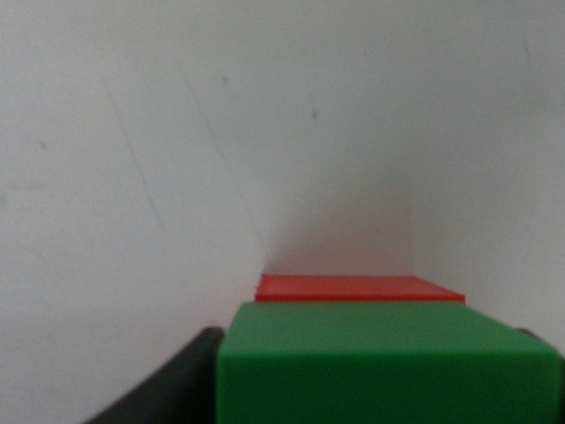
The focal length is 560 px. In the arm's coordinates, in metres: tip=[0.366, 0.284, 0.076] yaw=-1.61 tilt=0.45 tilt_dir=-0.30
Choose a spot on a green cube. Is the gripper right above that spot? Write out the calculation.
Green cube: pixel (385, 374)
Where the gripper would land: (355, 380)
Error right in the image ≈ -0.001 m
Error up in the image ≈ 0.007 m
Image right, in the arm's axes = (cos(yaw), sin(yaw)) = (cos(-1.61), sin(-1.61)) = (-0.039, -0.999)
Image up, in the arm's axes = (-sin(yaw), cos(yaw)) = (0.999, -0.039)
Move = error right × image right + error up × image up = -0.001 × (-0.039, -0.999) + 0.007 × (0.999, -0.039) = (0.007, 0.001) m
New position = tip + move = (0.366, 0.284) + (0.007, 0.001) = (0.373, 0.285) m
Distance to move = √(0.007² + 0.001²) = 0.007 m
Lined up (within 0.02 m)? 0.007 < 0.02, so yes
